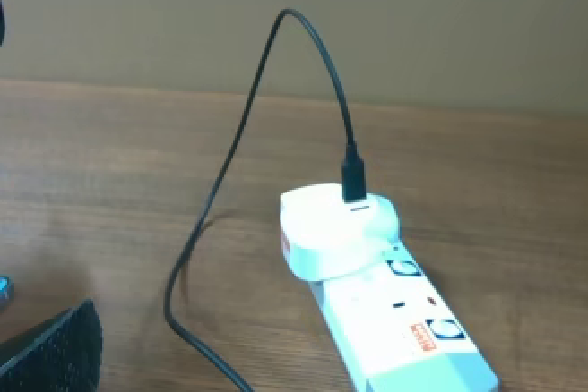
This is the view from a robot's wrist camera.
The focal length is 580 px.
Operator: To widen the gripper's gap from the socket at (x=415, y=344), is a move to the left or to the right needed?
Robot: Left
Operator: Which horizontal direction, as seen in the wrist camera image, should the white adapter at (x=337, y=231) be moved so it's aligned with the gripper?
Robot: Right
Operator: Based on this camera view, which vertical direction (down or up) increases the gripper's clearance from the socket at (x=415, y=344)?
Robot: Up
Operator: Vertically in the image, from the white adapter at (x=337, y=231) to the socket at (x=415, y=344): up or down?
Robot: Down
